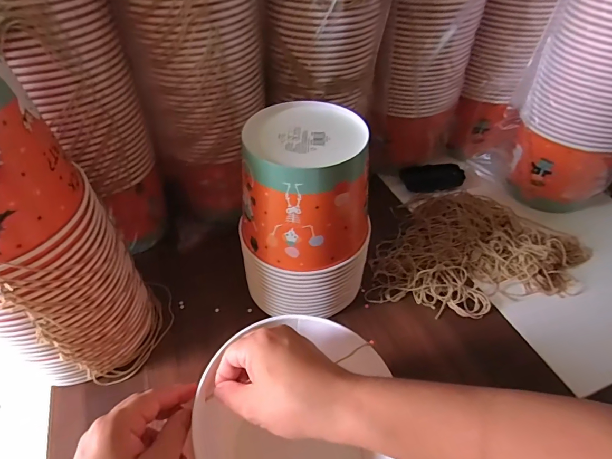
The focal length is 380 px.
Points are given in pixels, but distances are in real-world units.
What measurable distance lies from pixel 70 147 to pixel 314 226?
298 mm

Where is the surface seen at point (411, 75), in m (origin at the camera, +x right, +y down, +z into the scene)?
(0.156, -0.228, 0.566)

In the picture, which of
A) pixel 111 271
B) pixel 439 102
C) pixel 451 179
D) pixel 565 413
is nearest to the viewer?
pixel 565 413

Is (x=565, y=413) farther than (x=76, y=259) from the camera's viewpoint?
No

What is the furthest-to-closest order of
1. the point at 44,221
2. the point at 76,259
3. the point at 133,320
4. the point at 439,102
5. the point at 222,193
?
1. the point at 439,102
2. the point at 222,193
3. the point at 133,320
4. the point at 76,259
5. the point at 44,221

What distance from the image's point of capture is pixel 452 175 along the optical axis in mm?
712

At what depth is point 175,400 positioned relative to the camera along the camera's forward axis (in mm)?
300

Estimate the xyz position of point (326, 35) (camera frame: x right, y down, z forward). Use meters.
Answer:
(0.025, -0.236, 0.463)

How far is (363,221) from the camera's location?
1.448 ft

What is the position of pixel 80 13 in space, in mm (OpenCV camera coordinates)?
(-227, -217, 376)

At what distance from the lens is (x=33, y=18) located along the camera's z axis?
0.35 metres

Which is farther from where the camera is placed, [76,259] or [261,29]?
[261,29]

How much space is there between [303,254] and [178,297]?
0.748 feet

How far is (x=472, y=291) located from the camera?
52.3 centimetres

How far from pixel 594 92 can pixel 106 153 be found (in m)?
0.64

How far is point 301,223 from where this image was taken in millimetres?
384

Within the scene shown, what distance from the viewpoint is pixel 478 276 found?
0.56 metres

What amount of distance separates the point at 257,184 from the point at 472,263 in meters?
0.36

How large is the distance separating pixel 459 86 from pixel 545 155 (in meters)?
0.17

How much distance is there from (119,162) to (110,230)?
0.11m

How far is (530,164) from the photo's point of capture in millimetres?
619

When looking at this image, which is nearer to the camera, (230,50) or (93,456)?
(93,456)

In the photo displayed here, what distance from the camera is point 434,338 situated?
0.49m
